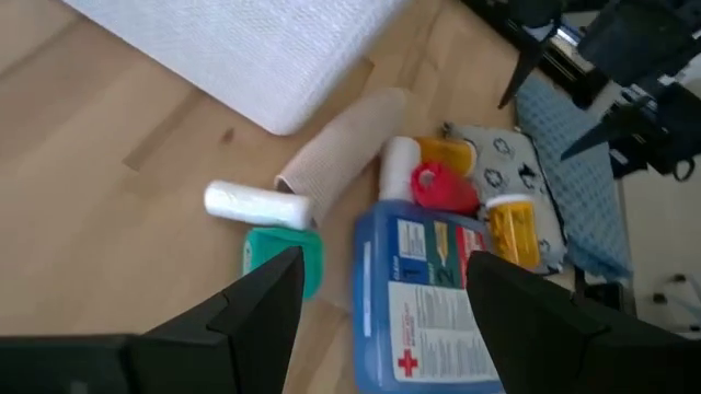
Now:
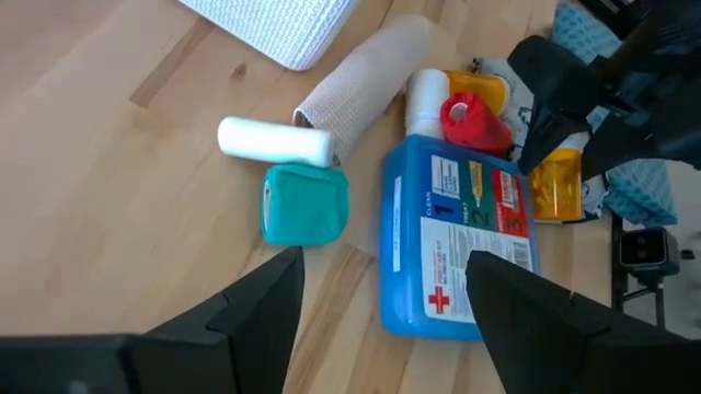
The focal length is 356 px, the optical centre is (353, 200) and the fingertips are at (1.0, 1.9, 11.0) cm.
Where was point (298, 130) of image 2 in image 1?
[279, 196]
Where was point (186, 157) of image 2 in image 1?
[174, 218]
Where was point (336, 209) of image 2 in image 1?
[312, 269]
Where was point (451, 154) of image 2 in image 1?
[420, 217]
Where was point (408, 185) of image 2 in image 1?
[376, 250]
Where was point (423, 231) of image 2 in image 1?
[391, 295]
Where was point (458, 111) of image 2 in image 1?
[426, 178]
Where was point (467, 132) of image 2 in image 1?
[434, 196]
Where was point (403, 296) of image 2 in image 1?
[374, 358]
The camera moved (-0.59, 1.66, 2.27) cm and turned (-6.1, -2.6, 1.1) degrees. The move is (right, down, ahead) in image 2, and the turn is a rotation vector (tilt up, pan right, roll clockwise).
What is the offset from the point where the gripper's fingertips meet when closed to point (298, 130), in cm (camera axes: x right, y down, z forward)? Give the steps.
Match in image 1: (279, 196)
Lens distortion: small
With the camera's turn undone = (279, 196) rotated by (6.1, 2.6, -1.1) degrees = (295, 159)
Shift in y = 159 - 130 = 29 px
Pixels from centre = 159 - 200 = -41 px
Depth = (focal length * move down - pixels from centre * move ahead) / shift = (356 * 1.66 - (-41) * 2.27) / 29 = (590.96 - (-93.07)) / 29 = 684.03 / 29 = 23.6 cm
Right of the camera = (x - centre x) * depth / focal length = (298 - 353) * 23.6 / 356 = -3.6 cm
Down from the camera = (y - centre y) * depth / focal length = (130 - 200) * 23.6 / 356 = -4.6 cm
From the fingertips = (right, down, depth) - fingertips = (-3.6, -4.6, 23.6) - (1.0, 1.9, 11.0) = (-4.6, -6.5, 12.6) cm
Is that point where the fingertips would close? no
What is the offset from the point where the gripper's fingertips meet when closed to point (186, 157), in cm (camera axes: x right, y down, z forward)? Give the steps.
Match in image 1: (174, 218)
Lens distortion: small
With the camera's turn undone = (174, 218) rotated by (6.1, 2.6, -1.1) degrees = (194, 183)
Shift in y = 183 - 157 = 26 px
Pixels from centre = 183 - 200 = -17 px
Depth = (focal length * move down - pixels from centre * move ahead) / shift = (356 * 1.66 - (-17) * 2.27) / 26 = (590.96 - (-38.59)) / 26 = 629.55 / 26 = 24.2 cm
Right of the camera = (x - centre x) * depth / focal length = (186 - 353) * 24.2 / 356 = -11.4 cm
Down from the camera = (y - centre y) * depth / focal length = (157 - 200) * 24.2 / 356 = -2.9 cm
From the fingertips = (right, down, depth) - fingertips = (-11.4, -2.9, 24.2) - (1.0, 1.9, 11.0) = (-12.4, -4.8, 13.2) cm
Is that point where the fingertips would close? no
